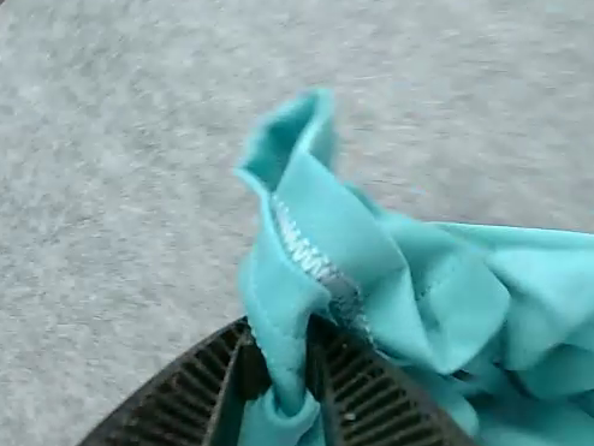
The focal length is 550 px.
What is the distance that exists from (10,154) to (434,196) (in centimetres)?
21.6

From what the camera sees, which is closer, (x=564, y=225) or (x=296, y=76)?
(x=564, y=225)

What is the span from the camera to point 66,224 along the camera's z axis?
10.69 inches

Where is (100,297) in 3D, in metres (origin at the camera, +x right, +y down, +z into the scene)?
(-0.092, 0.035, 0.257)

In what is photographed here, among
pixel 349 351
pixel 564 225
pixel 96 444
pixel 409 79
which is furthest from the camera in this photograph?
pixel 409 79

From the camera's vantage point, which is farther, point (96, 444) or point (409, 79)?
point (409, 79)

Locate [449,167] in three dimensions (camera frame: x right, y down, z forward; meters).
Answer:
(0.069, -0.025, 0.250)

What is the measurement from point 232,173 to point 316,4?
10.4cm

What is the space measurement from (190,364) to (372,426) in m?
0.039

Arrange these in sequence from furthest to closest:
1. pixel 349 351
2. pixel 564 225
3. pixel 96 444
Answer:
pixel 564 225, pixel 349 351, pixel 96 444

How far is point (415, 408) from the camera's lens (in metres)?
0.092

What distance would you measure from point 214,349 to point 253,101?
0.184 metres

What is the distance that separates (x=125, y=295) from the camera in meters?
0.256

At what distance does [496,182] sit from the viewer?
245 millimetres

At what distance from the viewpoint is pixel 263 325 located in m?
0.119

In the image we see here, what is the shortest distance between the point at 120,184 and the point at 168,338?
0.082 metres

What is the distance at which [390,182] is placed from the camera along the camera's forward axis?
25.2 cm

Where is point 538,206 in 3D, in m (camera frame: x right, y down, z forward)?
(0.105, -0.007, 0.239)

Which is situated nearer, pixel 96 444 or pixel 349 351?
pixel 96 444

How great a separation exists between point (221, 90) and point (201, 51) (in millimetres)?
28

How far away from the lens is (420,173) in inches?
9.89

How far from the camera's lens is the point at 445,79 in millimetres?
265

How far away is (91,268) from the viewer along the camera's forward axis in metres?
0.262
